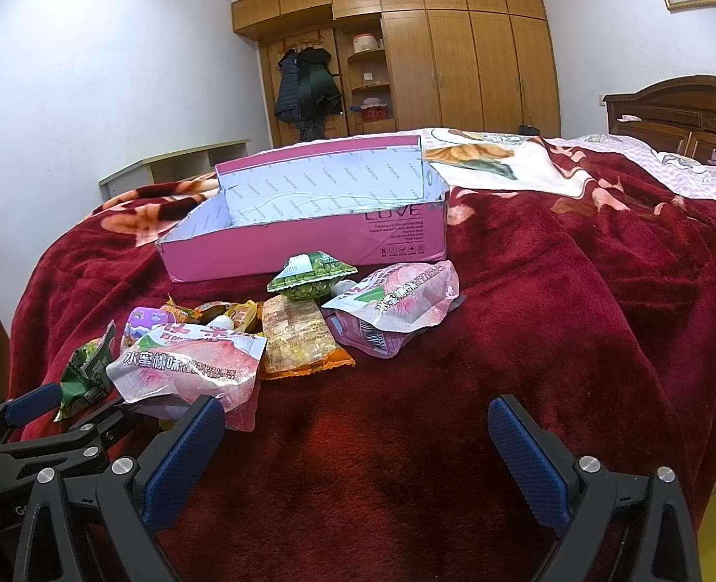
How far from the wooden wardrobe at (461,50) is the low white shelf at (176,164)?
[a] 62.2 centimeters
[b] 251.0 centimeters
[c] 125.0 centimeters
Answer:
b
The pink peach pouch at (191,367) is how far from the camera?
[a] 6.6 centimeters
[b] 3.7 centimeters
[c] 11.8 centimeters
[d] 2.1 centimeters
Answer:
c
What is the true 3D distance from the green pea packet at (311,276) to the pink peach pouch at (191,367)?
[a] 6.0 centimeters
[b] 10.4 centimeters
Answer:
b
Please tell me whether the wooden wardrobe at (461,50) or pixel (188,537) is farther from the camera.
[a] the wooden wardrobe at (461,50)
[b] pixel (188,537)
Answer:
a
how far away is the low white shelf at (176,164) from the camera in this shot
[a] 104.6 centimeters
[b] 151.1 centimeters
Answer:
b
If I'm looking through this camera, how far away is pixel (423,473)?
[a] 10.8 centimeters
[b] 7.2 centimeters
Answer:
a
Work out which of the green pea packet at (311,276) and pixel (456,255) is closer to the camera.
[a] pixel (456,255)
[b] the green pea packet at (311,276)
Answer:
b
